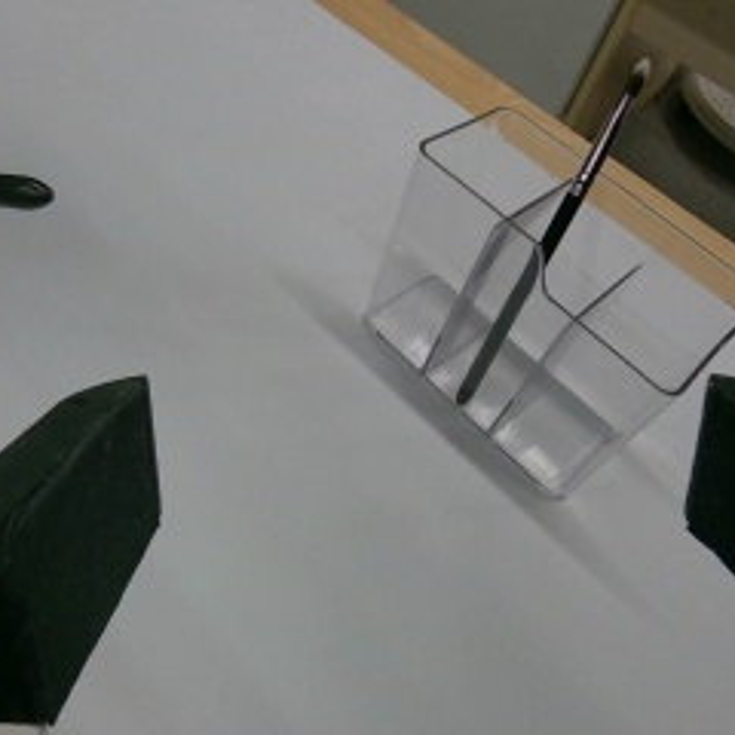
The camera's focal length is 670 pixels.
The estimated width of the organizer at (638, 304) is 4.9 inches.
